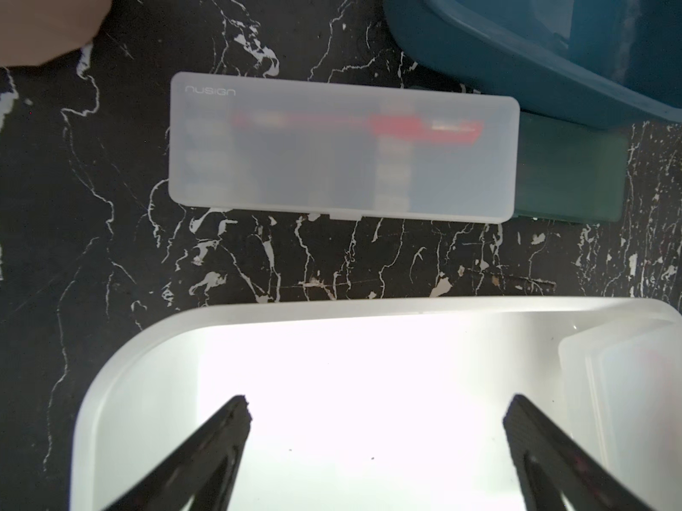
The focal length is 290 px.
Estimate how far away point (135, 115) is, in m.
0.17
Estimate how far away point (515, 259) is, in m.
0.24
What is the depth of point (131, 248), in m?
0.17
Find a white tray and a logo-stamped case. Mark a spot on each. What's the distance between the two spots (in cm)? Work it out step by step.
White tray: at (356, 367), depth ≈ 20.2 cm
Logo-stamped case: at (342, 145), depth ≈ 16.3 cm
Gap across the image ≈ 13.4 cm
Depth gap = 20.2 - 16.3 = 3.9 cm
Straight-line distance = sqrt(gap across the image^2 + depth gap^2) = sqrt(13.4^2 + 3.9^2) = 14.0 cm
